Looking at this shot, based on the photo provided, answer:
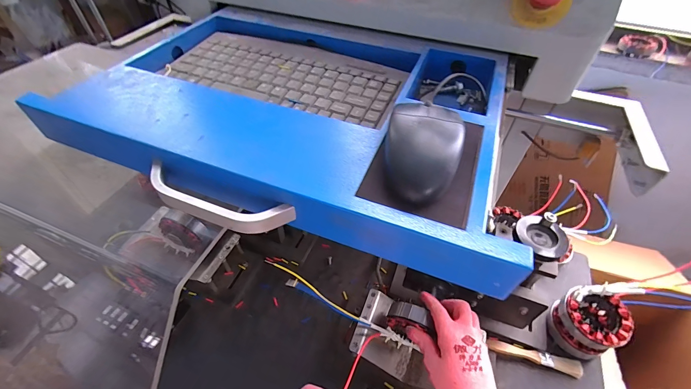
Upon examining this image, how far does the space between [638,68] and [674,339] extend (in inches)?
30.29

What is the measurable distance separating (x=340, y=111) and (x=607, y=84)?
105.4 cm

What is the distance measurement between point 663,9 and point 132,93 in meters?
1.498

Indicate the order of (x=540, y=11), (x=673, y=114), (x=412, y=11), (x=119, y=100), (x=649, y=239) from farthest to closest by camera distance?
(x=649, y=239)
(x=673, y=114)
(x=412, y=11)
(x=540, y=11)
(x=119, y=100)

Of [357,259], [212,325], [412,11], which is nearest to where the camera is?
[412,11]

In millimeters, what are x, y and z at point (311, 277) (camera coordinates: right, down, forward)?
(-64, 153, 579)

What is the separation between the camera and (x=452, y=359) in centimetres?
34.8

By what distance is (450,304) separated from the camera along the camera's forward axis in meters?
0.403

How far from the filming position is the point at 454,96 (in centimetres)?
40.0

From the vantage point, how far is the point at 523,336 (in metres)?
0.504

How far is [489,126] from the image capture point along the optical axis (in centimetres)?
29.0

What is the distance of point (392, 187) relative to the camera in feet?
0.759

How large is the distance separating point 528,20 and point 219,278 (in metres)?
0.589

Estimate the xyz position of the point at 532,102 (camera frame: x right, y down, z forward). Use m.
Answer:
(0.282, -0.139, 0.470)

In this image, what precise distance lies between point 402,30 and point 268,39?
0.183 m

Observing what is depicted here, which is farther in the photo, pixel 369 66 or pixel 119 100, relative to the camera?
pixel 369 66

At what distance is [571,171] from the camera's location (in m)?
1.166

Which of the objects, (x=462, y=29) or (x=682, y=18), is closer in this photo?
(x=462, y=29)

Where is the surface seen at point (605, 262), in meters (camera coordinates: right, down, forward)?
(0.811, 0.212, 0.973)

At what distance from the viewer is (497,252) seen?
0.667 ft

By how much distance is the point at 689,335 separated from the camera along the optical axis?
0.833m

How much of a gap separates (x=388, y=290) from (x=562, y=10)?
461 mm

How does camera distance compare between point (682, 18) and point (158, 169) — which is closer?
point (158, 169)
